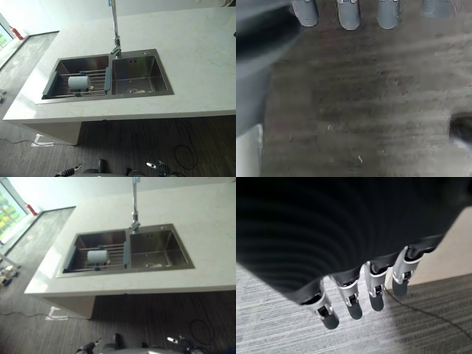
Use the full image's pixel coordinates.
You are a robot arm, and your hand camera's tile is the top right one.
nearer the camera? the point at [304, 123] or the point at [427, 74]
The point at [427, 74].
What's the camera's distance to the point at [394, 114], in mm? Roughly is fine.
Roughly 608 mm.
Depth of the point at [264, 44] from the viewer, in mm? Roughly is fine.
Roughly 61 mm.
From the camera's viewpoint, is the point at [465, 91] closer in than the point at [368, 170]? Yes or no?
Yes.
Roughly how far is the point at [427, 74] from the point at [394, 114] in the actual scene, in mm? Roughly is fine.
Roughly 110 mm.
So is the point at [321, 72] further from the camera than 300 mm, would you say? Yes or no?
Yes.
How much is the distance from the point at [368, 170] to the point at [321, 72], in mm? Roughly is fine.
Roughly 240 mm.
